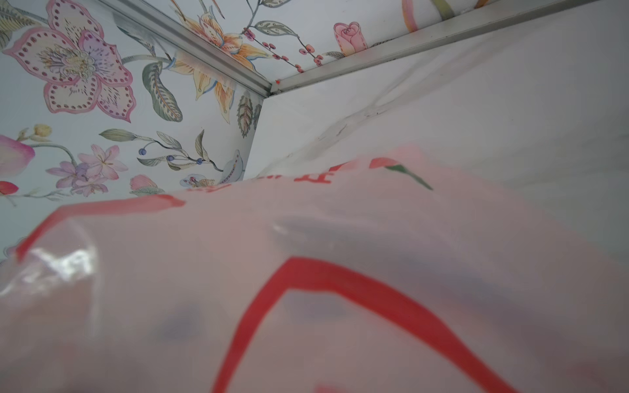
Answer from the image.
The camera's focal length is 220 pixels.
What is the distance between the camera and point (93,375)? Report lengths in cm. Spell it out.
Fourteen centimetres.

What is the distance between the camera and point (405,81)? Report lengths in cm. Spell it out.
Twenty-five centimetres.

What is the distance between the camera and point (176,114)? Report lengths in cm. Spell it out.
Forty-six centimetres.

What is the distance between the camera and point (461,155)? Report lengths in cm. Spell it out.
Twenty centimetres.

